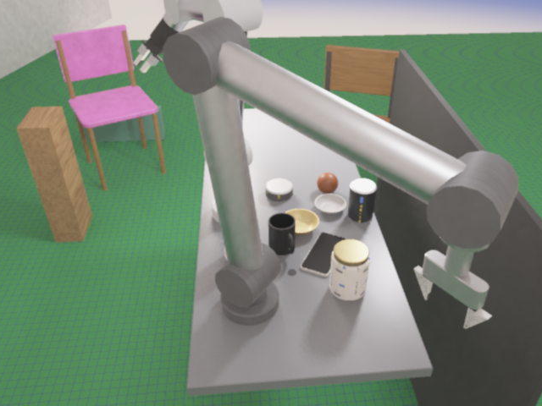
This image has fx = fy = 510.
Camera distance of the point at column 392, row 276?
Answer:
1.27 meters
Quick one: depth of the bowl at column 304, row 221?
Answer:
1.45 meters
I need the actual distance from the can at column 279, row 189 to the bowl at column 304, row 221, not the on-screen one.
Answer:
0.14 meters
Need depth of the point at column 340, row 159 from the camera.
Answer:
1.74 meters
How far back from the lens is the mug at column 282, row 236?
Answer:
1.31 meters
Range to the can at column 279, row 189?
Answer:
1.53 meters
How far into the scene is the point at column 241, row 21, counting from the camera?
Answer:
1.09 meters
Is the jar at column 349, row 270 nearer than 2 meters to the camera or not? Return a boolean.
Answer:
True
